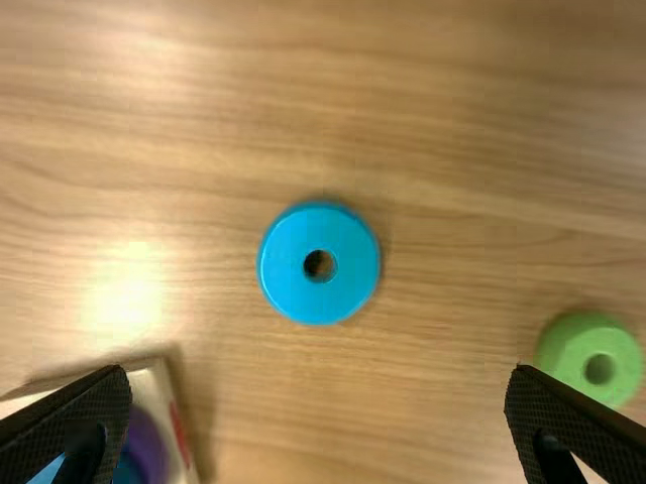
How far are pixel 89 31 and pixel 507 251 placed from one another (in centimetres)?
24.4

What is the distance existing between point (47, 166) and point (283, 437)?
192 mm

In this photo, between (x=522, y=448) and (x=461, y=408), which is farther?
(x=461, y=408)

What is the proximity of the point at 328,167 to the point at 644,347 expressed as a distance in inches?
8.25

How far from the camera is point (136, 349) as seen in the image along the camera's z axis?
0.694ft

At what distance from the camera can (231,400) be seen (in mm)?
217

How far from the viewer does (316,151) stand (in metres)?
0.203

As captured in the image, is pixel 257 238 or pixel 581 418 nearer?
pixel 581 418

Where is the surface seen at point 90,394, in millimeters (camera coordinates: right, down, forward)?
(-46, 31, 80)

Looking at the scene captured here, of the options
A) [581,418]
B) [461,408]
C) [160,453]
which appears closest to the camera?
[581,418]

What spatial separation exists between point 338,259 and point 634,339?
16.0 cm

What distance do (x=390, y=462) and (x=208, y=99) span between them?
0.737 feet

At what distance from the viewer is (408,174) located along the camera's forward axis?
0.207m

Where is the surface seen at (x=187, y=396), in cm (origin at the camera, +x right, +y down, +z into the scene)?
(-7.2, 8.5, 21.6)

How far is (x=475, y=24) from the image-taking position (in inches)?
7.84

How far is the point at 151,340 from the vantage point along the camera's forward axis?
0.693 ft

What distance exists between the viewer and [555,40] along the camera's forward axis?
202 millimetres

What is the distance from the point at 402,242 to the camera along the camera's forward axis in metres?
0.211

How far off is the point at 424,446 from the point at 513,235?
131 millimetres

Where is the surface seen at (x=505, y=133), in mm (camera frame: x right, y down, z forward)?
(100, -59, 206)

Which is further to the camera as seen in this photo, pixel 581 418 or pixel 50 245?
pixel 50 245

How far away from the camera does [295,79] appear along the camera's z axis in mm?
199

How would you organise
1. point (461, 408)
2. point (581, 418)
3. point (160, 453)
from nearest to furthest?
1. point (581, 418)
2. point (160, 453)
3. point (461, 408)
